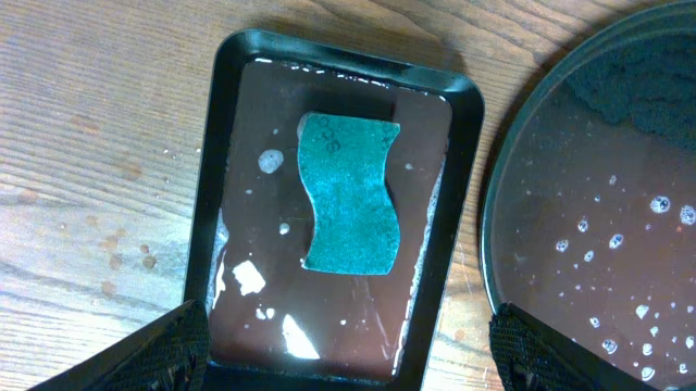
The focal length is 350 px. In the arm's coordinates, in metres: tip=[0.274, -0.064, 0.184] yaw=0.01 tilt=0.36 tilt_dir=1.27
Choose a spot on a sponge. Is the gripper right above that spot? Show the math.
Sponge: at (344, 141)
Where the gripper would land: (322, 217)
Offset right in the picture ≈ 0.015 m
Offset up in the picture ≈ 0.055 m
Picture right, in the arm's axes = (cos(yaw), sin(yaw)) = (cos(0.01), sin(0.01)) = (1.000, 0.010)
Picture up, in the arm's axes = (-sin(yaw), cos(yaw)) = (-0.010, 1.000)
Move = offset right × picture right + offset up × picture up = 0.015 × (1.000, 0.010) + 0.055 × (-0.010, 1.000) = (0.014, 0.055) m
Target = tip + move = (0.274, -0.064) + (0.014, 0.055) = (0.288, -0.009) m
Length of the move = √(0.014² + 0.055²) = 0.057 m
Lined up (within 0.02 m)? 0.057 ≥ 0.02, so no
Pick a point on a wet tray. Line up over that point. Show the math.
Wet tray: at (312, 329)
Where the gripper would land: (322, 217)
Offset right in the picture ≈ -0.008 m
Offset up in the picture ≈ -0.101 m
Picture right, in the arm's axes = (cos(yaw), sin(yaw)) = (cos(0.01), sin(0.01)) = (1.000, 0.010)
Picture up, in the arm's axes = (-sin(yaw), cos(yaw)) = (-0.010, 1.000)
Move = offset right × picture right + offset up × picture up = -0.008 × (1.000, 0.010) + (-0.101) × (-0.010, 1.000) = (-0.007, -0.101) m
Target = tip + move = (0.274, -0.064) + (-0.007, -0.101) = (0.267, -0.165) m
Length of the move = √((-0.007)² + (-0.101)²) = 0.101 m
Already lined up (within 0.02 m)? 0.101 ≥ 0.02, so no
